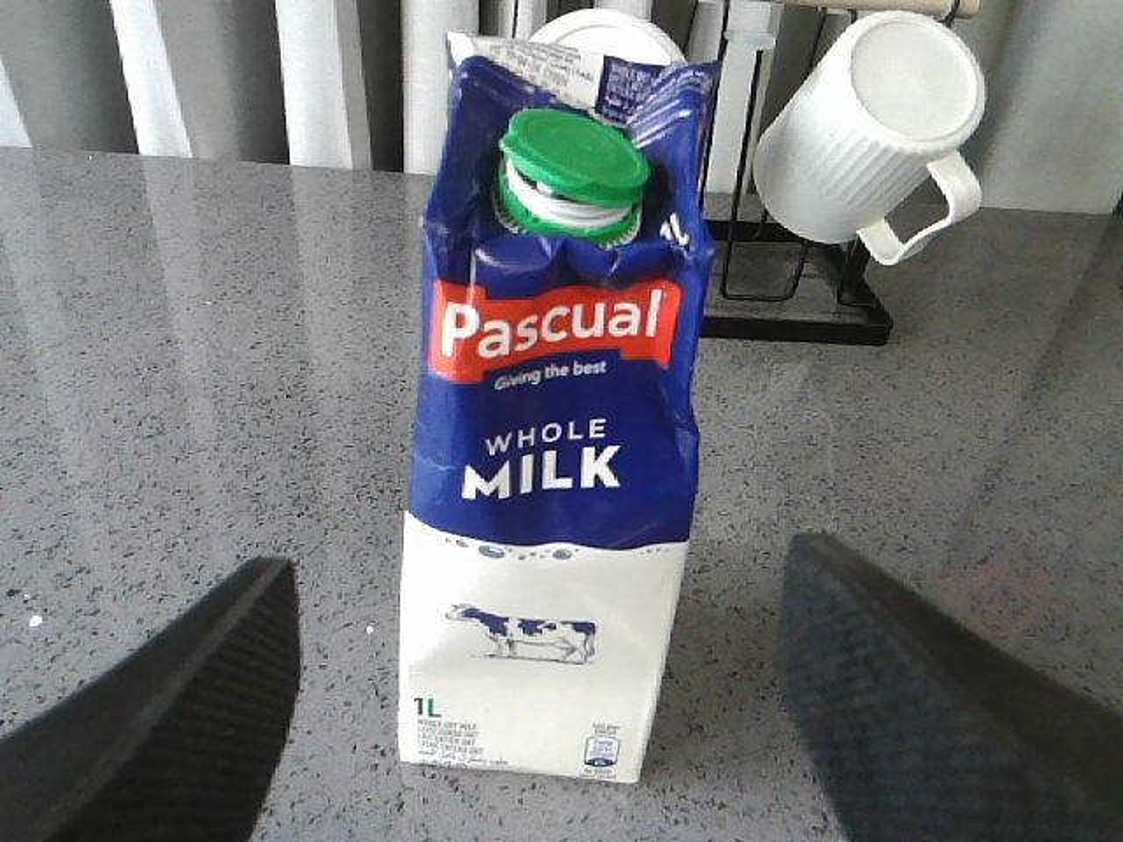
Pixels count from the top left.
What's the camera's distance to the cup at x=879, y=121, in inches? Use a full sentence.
In camera coordinates, the cup at x=879, y=121 has a depth of 15.4 in.
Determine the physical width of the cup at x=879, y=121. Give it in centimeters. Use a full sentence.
The width across the cup at x=879, y=121 works out to 10.1 cm.
